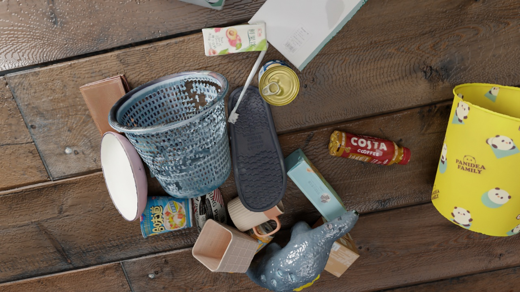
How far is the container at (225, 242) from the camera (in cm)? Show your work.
Edges: (198, 237), (250, 263)
Actual span ~ 13.1 cm
Apparent span = sqrt((250 - 198)**2 + (263 - 237)**2) = 58 px
Focal length ~ 370 px
Distance from the camera = focal length * actual span / apparent span = 370 * 13.1 / 58 = 83.6 cm
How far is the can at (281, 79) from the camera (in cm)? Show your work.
Edges: (278, 60), (278, 106)
Actual span ~ 9.1 cm
Apparent span = 106 - 60 = 46 px
Distance from the camera = focal length * actual span / apparent span = 370 * 9.1 / 46 = 73.2 cm
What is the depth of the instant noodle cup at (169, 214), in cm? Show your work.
Edges: (139, 217), (192, 217)
Actual span ~ 12.0 cm
Apparent span = 192 - 139 = 53 px
Distance from the camera = focal length * actual span / apparent span = 370 * 12.0 / 53 = 83.8 cm
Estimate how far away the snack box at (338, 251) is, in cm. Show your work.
Edges: (321, 216), (339, 277)
Actual span ~ 15.1 cm
Apparent span = sqrt((339 - 321)**2 + (277 - 216)**2) = 64 px
Distance from the camera = focal length * actual span / apparent span = 370 * 15.1 / 64 = 87.3 cm
